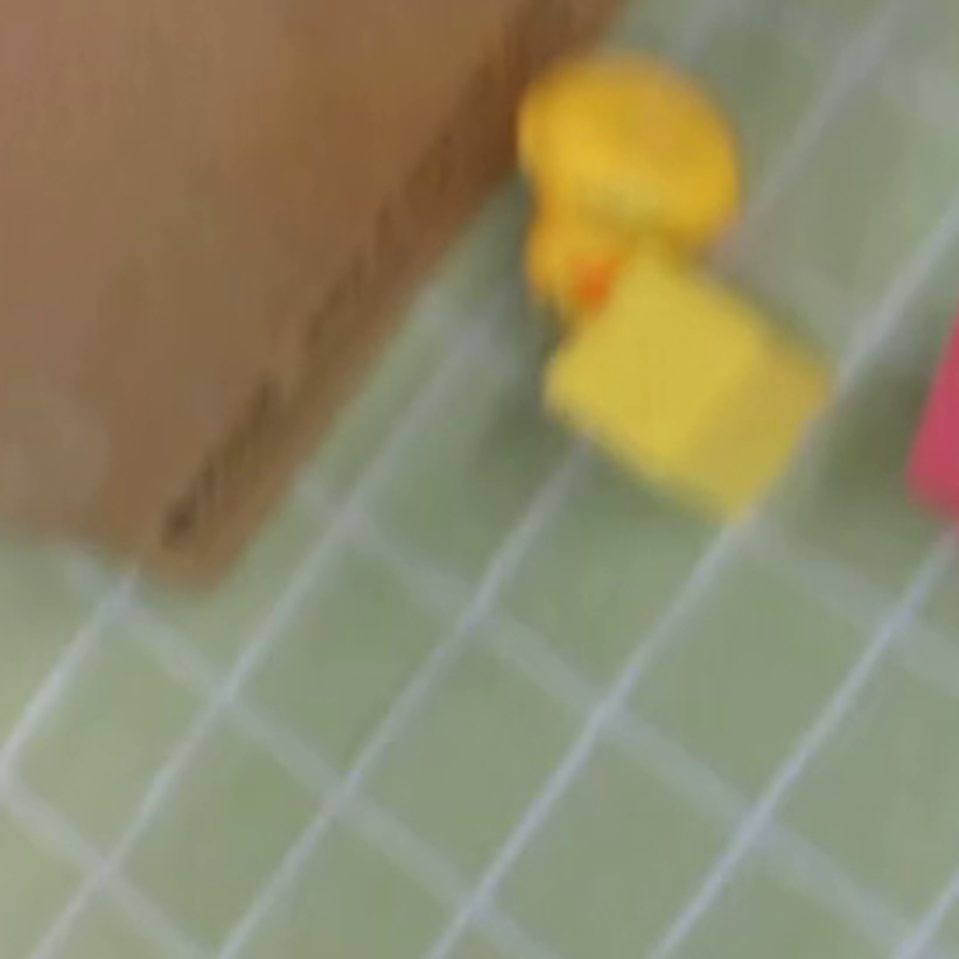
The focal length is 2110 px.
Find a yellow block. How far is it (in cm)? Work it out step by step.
Location: (680, 383)
Opposite edges: (593, 316), (786, 461)
Apparent span = √((786 - 593)² + (461 - 316)²) = 241 px
True span ≈ 5.0 cm
Distance from the camera = focal length × true span / apparent span = 2110 × 5.0 / 241 = 43.8 cm
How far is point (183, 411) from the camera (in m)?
0.44
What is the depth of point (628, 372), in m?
0.41
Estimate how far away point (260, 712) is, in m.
0.47
